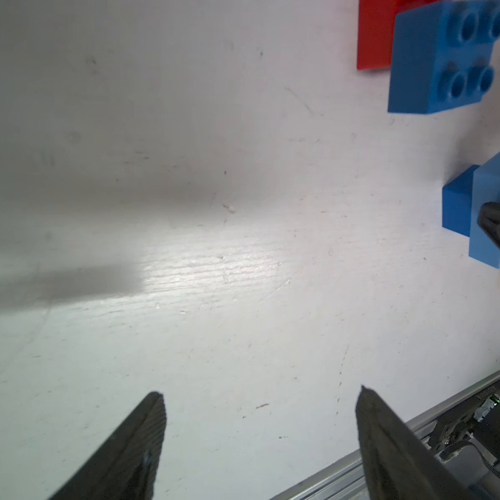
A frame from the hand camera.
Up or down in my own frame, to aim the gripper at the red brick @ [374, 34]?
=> Up.
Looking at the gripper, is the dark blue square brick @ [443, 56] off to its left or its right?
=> Right.
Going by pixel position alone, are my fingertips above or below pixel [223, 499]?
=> Above.
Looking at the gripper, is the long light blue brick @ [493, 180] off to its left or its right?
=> Right.
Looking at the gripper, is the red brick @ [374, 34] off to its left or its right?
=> Right.
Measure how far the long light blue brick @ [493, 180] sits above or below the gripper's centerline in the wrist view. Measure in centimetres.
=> 4.9 cm up.
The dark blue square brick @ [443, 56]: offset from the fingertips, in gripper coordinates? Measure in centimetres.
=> 6.1 cm right, 10.0 cm up, 5.1 cm forward.
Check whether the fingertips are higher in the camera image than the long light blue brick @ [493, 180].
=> No.
